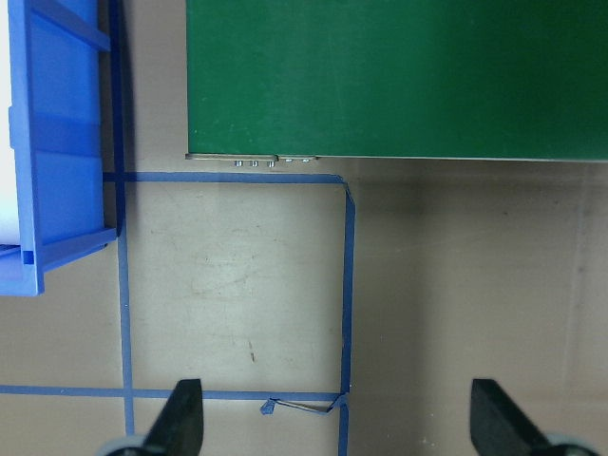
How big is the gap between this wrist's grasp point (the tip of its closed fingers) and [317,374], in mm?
337

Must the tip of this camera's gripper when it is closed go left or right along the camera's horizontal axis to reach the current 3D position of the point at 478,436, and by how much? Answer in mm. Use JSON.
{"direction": "right", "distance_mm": 42}

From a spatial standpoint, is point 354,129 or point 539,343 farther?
point 539,343

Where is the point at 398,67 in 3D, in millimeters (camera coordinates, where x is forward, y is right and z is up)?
(372, 78, 137)

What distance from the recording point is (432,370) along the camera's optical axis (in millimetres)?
479

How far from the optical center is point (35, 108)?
1.101 feet

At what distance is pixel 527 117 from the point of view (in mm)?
376

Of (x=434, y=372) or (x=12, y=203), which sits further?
(x=434, y=372)

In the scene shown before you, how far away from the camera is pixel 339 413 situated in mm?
486

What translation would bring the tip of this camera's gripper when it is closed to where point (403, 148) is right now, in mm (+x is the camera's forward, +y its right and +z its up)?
(219, 71, 127)

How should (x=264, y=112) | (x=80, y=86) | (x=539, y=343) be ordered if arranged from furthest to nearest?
(x=539, y=343)
(x=80, y=86)
(x=264, y=112)

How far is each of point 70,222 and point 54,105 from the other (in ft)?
0.329

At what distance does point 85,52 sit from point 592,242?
1.756ft

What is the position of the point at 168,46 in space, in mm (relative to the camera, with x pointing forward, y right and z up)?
(438, -137, 183)

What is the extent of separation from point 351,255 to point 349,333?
0.086m

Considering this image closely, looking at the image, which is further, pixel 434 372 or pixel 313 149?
pixel 434 372

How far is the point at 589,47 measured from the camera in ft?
1.209

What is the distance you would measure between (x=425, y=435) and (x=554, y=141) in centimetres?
33.5

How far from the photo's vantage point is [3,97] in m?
0.418

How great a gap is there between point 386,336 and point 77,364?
339 mm

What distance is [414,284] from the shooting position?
18.37 inches

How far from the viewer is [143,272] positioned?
0.469 metres

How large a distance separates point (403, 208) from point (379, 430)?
248mm

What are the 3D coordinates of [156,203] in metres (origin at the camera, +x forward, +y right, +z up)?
(0.459, -0.156, 0.027)

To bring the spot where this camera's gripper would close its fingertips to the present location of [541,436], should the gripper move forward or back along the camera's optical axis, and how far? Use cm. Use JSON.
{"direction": "back", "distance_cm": 4.9}

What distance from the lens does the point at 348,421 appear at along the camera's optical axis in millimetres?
488

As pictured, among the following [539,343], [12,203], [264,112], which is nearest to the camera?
[264,112]
